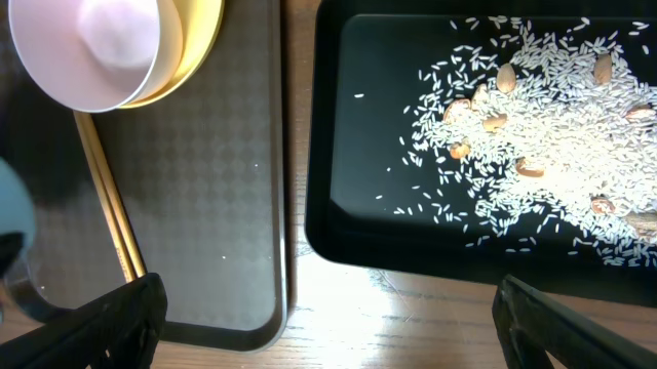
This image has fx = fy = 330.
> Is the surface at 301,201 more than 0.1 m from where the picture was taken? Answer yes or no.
yes
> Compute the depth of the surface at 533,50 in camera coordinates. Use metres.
Approximately 0.221 m.
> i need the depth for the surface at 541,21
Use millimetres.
Depth: 217 mm.
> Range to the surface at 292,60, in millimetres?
Around 254 mm.
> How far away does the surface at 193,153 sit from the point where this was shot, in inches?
It's about 11.2 in away.
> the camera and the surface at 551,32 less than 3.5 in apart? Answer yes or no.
no
